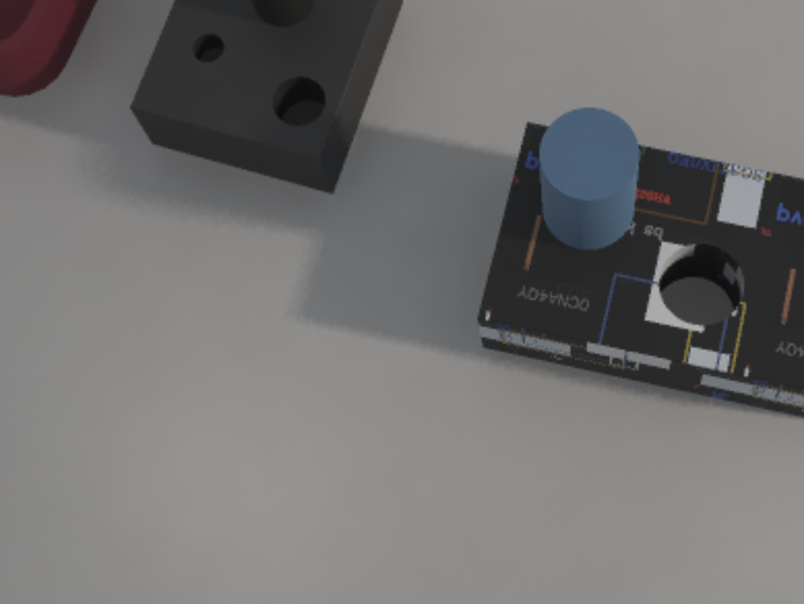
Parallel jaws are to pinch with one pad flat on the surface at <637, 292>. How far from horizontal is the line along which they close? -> 90 deg
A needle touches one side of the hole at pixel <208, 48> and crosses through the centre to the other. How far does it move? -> 1.4 cm
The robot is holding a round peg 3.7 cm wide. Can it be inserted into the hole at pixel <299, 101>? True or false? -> false
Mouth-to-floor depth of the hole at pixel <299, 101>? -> 2.5 cm
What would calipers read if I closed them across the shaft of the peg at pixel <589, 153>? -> 3.9 cm
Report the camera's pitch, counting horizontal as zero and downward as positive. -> 72 deg
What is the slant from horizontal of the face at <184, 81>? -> 0 deg
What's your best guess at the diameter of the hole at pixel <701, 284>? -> 3.6 cm
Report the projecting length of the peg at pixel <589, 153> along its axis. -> 5.9 cm
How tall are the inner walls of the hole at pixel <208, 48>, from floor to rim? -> 1.5 cm
